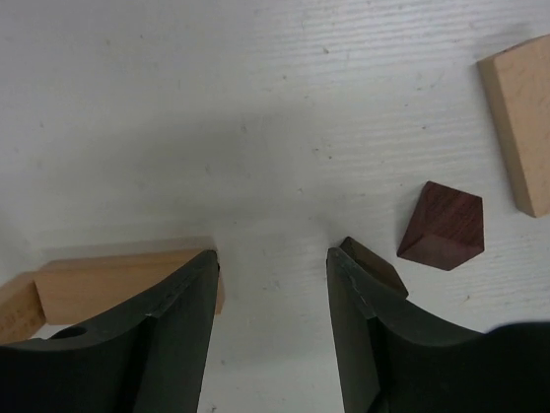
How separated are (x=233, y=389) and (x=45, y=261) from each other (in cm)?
12.3

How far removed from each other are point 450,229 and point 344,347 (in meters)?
0.096

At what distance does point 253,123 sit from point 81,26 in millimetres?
86

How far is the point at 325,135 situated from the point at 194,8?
7.9 cm

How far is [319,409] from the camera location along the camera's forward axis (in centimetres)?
22.4

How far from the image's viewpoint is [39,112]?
0.183 meters

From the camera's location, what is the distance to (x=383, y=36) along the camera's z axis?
168mm

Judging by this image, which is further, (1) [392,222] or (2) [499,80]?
(1) [392,222]

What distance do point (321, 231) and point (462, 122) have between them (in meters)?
0.083

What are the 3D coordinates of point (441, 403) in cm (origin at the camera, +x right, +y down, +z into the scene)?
(2.1, 2.5, 4.8)

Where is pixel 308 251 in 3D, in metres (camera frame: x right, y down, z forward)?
(0.017, 0.023, 0.197)

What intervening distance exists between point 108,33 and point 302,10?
8.5cm

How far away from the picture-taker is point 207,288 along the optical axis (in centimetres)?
12.8

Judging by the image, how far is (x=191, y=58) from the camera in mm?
173

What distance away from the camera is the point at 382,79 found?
172 millimetres

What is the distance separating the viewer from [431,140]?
7.04 inches

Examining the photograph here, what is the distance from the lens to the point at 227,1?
0.546 ft

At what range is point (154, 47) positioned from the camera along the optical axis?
6.81 inches

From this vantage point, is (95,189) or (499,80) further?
(95,189)

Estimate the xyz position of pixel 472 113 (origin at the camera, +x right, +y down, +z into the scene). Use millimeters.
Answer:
(91, -42, 175)
